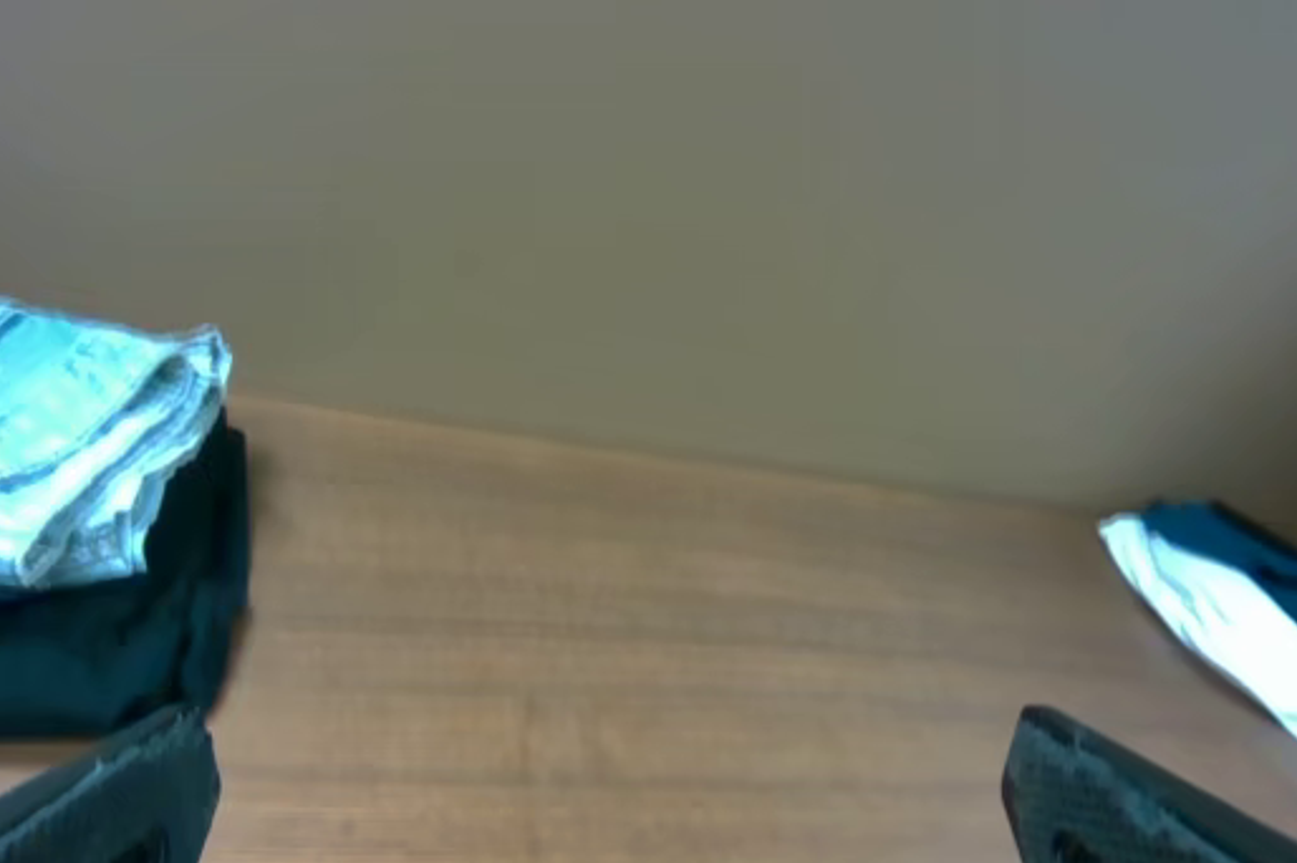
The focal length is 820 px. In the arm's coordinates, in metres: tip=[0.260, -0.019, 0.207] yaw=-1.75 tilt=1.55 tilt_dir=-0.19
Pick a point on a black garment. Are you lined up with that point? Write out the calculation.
Black garment: pixel (36, 664)
Where the gripper would land if it went straight down: below the image
Gap right in the image ≈ -0.175 m
Gap up in the image ≈ 0.166 m
Image right, in the arm's axes = (cos(yaw), sin(yaw)) = (cos(-1.75), sin(-1.75)) = (-0.178, -0.984)
Image up, in the arm's axes = (-sin(yaw), cos(yaw)) = (0.984, -0.178)
Move = gap right × image right + gap up × image up = -0.175 × (-0.178, -0.984) + 0.166 × (0.984, -0.178) = (0.194, 0.143) m
New position = tip + move = (0.260, -0.019) + (0.194, 0.143) = (0.454, 0.124) m
Distance to move = √(0.194² + 0.143²) = 0.241 m
Lined up (within 0.02 m)? 0.241 ≥ 0.02, so no
